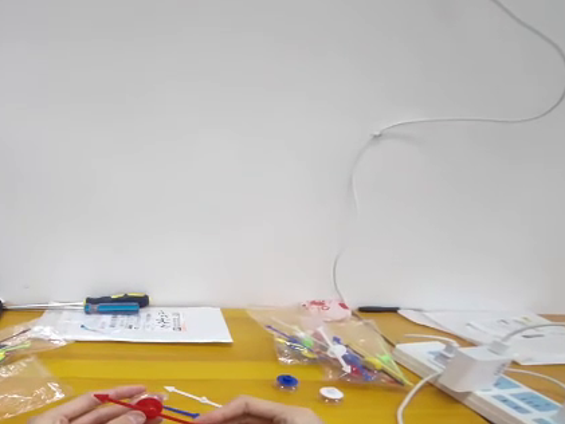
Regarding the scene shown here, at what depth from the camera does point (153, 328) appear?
550 mm

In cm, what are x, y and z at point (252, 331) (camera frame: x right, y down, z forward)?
(-3.4, 21.3, 56.7)

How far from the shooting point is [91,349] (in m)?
0.467

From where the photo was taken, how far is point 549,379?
561 millimetres

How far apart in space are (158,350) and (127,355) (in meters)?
0.044

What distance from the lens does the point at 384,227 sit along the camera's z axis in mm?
717

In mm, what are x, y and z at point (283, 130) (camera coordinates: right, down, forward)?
(-9, -135, 650)

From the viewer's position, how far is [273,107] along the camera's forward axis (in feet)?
2.090

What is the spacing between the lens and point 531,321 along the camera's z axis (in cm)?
80.1

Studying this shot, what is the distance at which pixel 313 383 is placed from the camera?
0.472 metres

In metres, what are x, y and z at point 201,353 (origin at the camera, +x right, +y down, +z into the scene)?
(-0.096, 0.240, 0.514)

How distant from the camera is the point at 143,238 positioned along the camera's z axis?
2.055 ft

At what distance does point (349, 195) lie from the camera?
2.253 feet
